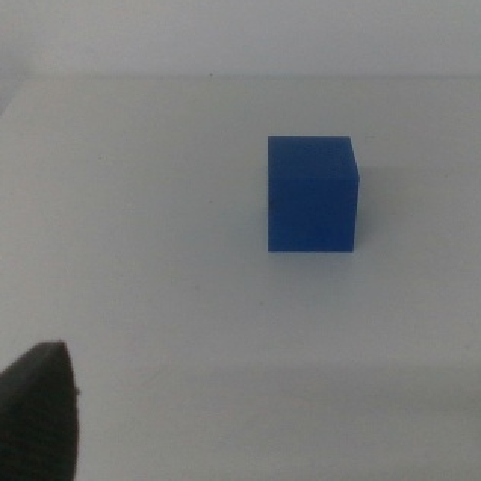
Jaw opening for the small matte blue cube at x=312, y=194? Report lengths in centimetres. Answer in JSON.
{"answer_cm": 4.9}
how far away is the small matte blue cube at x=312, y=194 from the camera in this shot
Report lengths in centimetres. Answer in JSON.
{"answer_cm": 37.1}
